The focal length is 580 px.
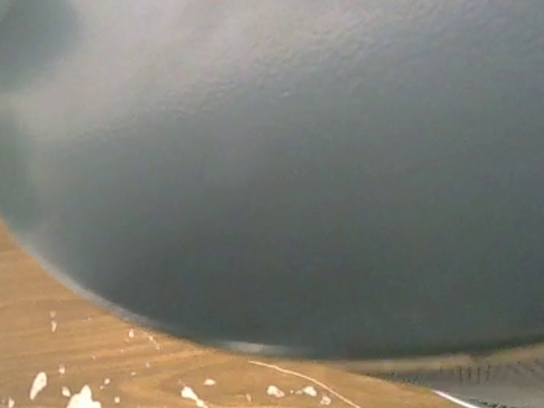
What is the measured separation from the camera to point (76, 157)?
8.8 centimetres

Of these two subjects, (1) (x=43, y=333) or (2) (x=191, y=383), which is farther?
(1) (x=43, y=333)

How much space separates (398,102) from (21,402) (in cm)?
48.8

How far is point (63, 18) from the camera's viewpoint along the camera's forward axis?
94 mm

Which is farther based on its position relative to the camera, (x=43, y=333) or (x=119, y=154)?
(x=43, y=333)

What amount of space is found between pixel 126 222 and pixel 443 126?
4.6cm

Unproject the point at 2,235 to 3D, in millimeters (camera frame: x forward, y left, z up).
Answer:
(530, 261, -30)

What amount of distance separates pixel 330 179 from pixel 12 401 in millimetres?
492

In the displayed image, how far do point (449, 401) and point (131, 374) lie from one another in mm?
225

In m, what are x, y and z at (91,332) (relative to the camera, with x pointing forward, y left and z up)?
(0.441, 0.144, -0.103)

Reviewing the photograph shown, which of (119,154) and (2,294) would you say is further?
(2,294)

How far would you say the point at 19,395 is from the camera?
0.46m

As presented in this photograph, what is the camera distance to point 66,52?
0.09 metres

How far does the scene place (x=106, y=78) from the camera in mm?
87

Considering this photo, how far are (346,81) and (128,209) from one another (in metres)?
0.04

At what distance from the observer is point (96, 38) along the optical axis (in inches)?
3.51

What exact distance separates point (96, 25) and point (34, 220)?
32 mm

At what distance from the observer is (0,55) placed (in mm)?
101

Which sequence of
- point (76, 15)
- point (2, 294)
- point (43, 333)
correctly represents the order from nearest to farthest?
point (76, 15) → point (43, 333) → point (2, 294)

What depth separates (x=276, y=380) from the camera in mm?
353

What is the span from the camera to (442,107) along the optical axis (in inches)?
2.73

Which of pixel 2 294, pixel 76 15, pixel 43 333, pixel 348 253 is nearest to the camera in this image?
pixel 348 253

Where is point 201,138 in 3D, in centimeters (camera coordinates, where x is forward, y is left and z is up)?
(8.4, 1.0, 0.9)
